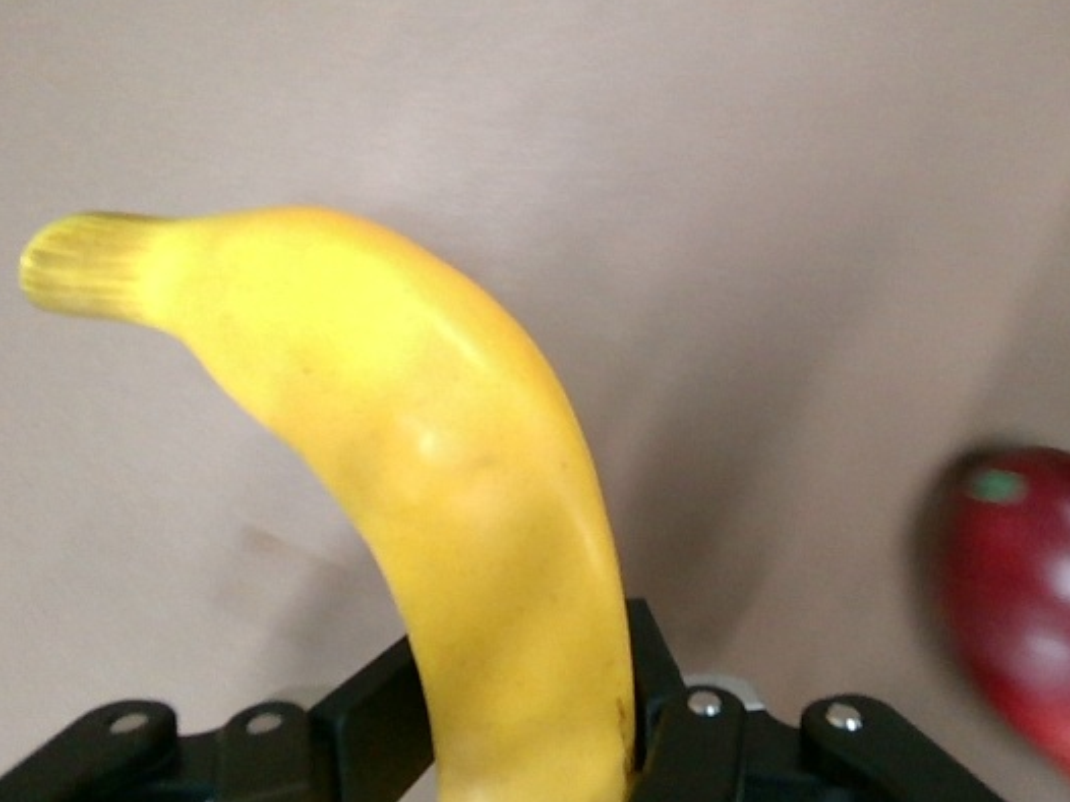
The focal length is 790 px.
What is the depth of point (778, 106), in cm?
21.2
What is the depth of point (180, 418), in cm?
19.8
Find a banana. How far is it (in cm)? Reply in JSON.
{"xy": [367, 353], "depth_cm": 11.7}
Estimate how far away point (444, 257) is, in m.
0.20
